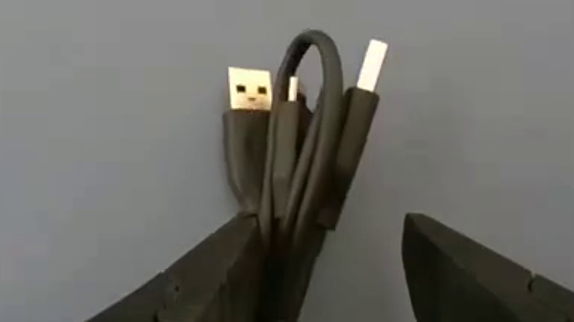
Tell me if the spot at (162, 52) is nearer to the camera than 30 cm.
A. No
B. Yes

B

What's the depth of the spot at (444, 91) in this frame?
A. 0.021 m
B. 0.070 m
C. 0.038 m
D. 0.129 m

D

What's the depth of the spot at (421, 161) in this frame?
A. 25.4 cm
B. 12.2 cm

B

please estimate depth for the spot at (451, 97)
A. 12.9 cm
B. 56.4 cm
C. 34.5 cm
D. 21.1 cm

A

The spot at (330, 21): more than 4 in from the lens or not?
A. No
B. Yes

B

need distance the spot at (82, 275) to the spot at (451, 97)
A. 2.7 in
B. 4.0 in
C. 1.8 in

B

